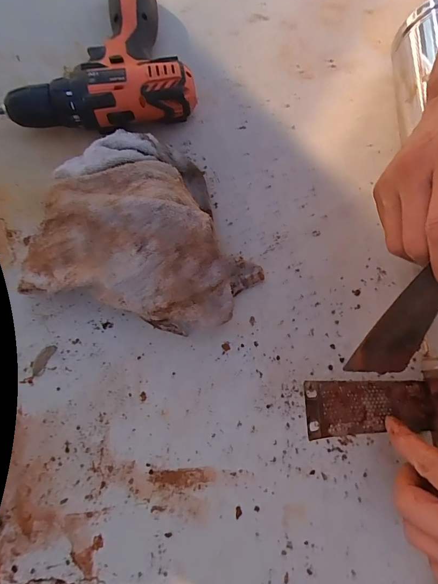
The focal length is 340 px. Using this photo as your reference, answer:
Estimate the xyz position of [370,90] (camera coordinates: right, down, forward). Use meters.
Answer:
(0.175, -0.233, 0.388)

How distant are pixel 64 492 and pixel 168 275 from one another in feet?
0.665

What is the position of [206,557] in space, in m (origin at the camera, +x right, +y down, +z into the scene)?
(-0.010, 0.216, 0.276)

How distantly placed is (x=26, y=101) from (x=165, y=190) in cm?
17.2

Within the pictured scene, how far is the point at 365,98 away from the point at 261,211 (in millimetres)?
190

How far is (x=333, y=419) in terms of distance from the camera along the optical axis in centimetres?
25.3

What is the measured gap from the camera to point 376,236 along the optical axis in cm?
34.6

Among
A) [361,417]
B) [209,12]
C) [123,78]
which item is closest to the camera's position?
[361,417]

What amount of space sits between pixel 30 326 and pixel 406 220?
321 mm

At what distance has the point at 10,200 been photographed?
346mm

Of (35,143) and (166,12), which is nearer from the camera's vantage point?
(35,143)

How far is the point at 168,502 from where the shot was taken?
0.285 m

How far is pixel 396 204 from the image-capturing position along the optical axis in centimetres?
21.0

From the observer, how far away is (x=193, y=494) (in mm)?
287

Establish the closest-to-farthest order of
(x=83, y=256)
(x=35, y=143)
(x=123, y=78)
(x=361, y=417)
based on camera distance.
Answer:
1. (x=361, y=417)
2. (x=83, y=256)
3. (x=123, y=78)
4. (x=35, y=143)

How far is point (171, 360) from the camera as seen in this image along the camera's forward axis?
1.027 ft

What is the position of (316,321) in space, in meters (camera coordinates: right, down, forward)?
(0.094, 0.028, 0.325)

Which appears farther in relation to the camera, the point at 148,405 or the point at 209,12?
the point at 209,12

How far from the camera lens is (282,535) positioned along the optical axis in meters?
0.282

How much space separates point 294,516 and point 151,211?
0.932 feet

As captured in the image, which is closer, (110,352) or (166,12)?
(110,352)

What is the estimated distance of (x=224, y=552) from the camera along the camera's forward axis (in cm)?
27.8

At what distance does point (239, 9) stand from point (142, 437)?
1.623 ft
